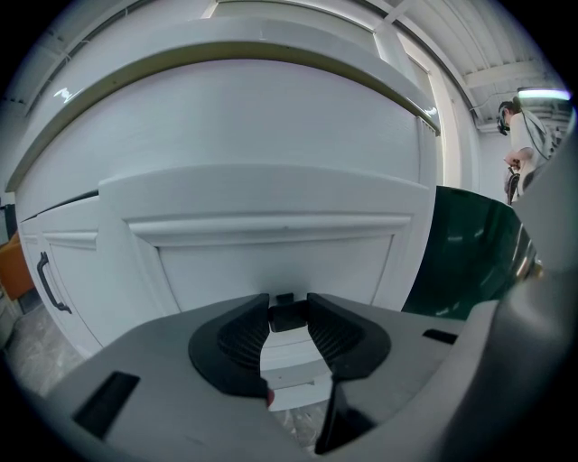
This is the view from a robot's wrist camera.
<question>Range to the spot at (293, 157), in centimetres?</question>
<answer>8.6</answer>
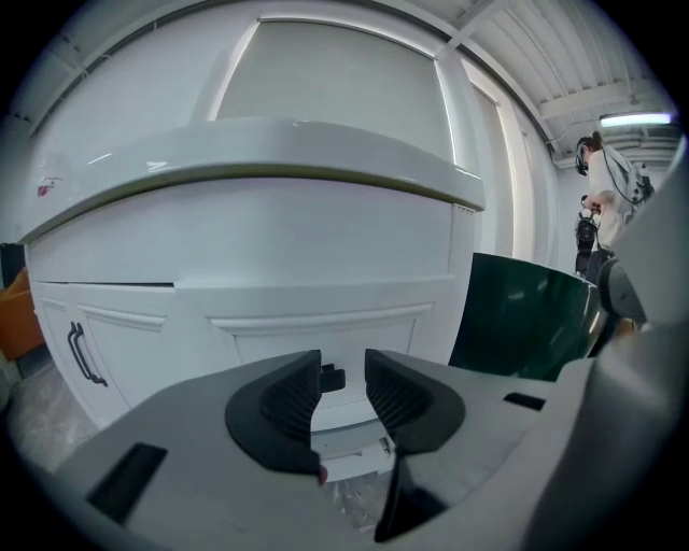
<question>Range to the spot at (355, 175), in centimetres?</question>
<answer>13.6</answer>
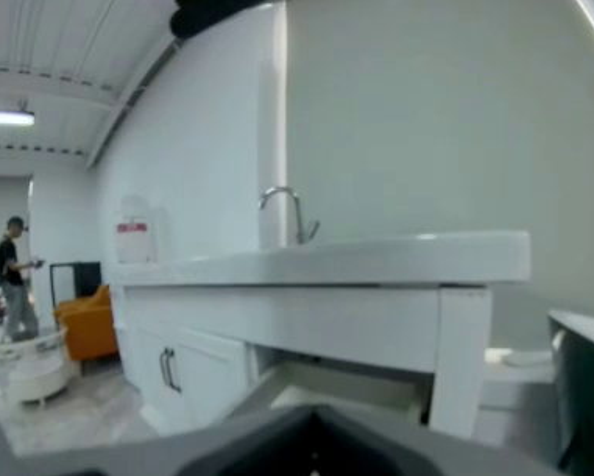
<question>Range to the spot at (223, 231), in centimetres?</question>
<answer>114.1</answer>
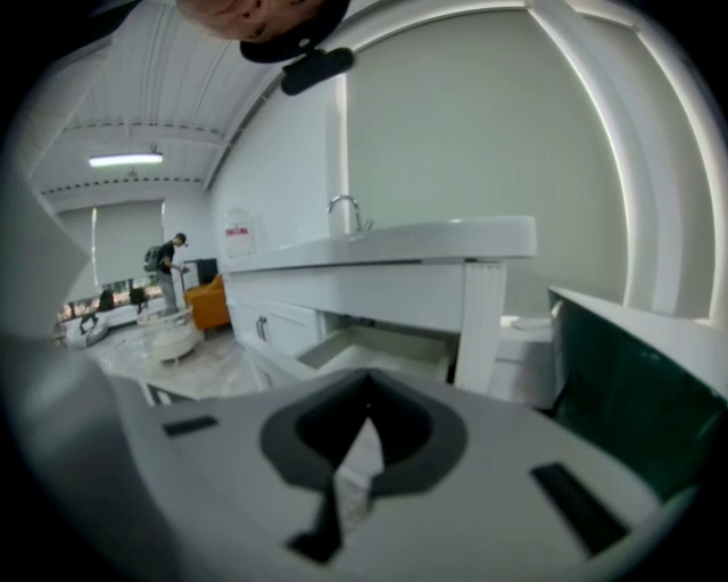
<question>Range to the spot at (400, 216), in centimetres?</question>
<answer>85.2</answer>
